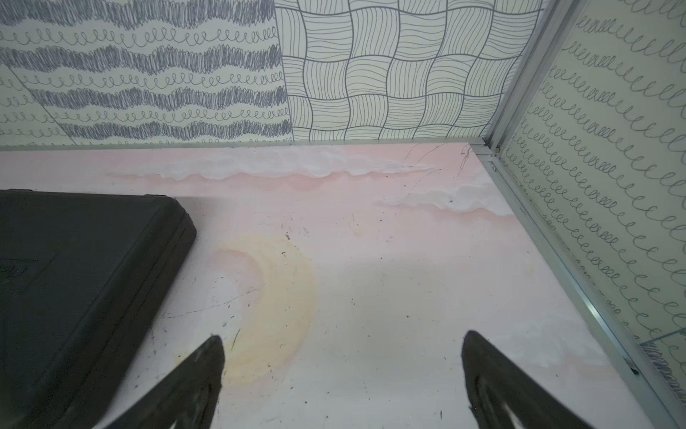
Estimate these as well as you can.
(1) Out of the spot at pixel <278, 243> and the spot at pixel <293, 405>, which is closer in?
Solution: spot at pixel <293, 405>
(2) Looking at this photo, is the spot at pixel <404, 151> or the spot at pixel <211, 286> farther from where the picture was taken?
Solution: spot at pixel <404, 151>
(3) Checking: how far is the spot at pixel <258, 79> from my camera right now, in inches? Leave out the unit.
Solution: 15.4
